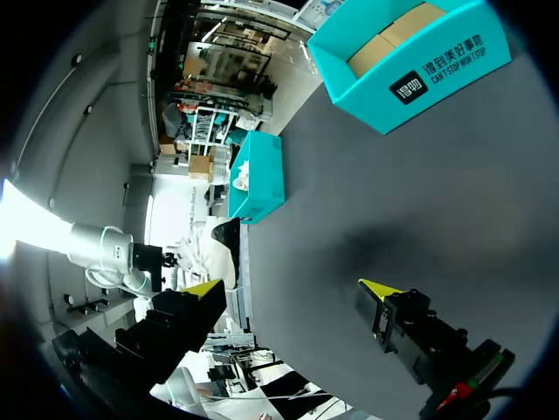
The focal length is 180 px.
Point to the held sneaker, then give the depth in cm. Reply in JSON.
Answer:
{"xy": [223, 251], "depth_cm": 23.8}

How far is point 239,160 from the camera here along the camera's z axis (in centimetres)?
87.4

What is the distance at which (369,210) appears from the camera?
0.346 metres

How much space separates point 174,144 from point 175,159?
69.8 cm

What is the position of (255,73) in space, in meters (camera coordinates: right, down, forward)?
(-0.913, -3.560, 3.552)

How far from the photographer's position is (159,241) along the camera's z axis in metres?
3.929

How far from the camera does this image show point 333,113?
44.9 centimetres

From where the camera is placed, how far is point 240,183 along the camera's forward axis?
87.7cm

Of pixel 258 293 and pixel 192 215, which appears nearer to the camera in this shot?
pixel 258 293

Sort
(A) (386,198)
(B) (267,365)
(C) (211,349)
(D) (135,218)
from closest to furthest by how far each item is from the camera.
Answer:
(A) (386,198), (B) (267,365), (C) (211,349), (D) (135,218)

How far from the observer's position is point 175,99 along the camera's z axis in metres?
2.234

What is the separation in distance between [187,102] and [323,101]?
3.257 meters

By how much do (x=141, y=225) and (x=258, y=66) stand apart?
5247 mm

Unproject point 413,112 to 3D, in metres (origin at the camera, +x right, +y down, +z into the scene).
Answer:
(0.216, -0.182, 0.234)

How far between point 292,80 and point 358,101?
3103 mm

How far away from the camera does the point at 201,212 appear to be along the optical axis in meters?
4.597

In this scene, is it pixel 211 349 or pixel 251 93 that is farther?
pixel 251 93

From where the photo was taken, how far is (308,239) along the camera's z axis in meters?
0.524
